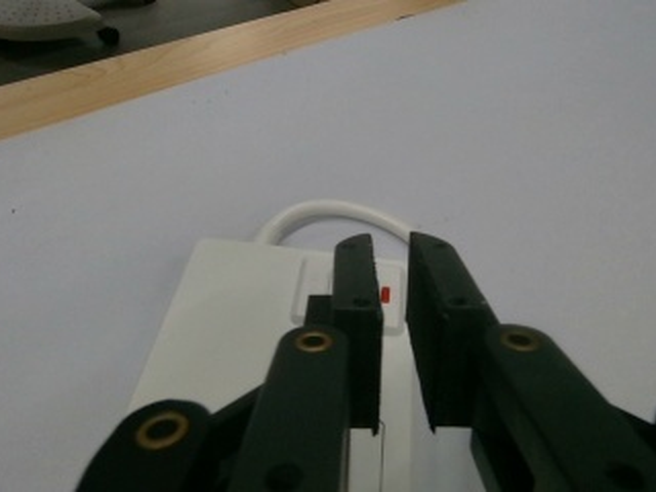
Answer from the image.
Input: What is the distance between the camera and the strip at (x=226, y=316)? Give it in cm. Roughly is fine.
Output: Looks like 15 centimetres.
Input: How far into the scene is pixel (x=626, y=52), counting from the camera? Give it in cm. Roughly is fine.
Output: It's roughly 33 centimetres from the lens.
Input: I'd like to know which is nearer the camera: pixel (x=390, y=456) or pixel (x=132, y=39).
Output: Pixel (x=390, y=456) is nearer the lens.
